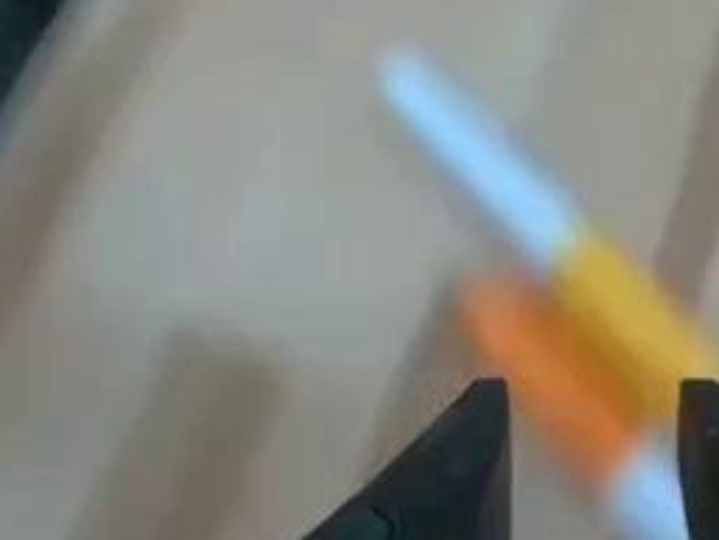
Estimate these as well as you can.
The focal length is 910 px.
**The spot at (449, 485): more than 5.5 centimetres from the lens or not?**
yes

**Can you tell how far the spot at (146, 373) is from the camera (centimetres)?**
I'd say 17.4 centimetres.

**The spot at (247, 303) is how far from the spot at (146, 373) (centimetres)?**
That's roughly 2.2 centimetres.

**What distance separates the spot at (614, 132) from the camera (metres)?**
0.168 metres.

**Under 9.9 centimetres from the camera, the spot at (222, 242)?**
no

